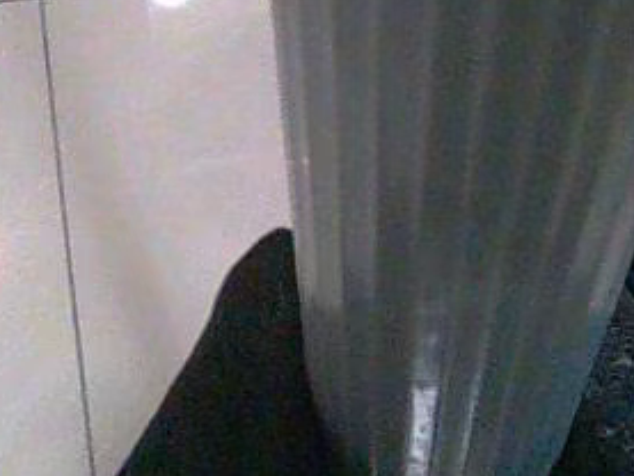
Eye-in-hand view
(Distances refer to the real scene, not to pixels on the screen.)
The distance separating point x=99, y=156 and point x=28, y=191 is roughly 0.068 m.
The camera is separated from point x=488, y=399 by 0.063 m.
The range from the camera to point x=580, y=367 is 0.064 m.
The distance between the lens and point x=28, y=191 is 0.824 m.
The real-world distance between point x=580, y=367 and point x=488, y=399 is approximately 0.007 m.
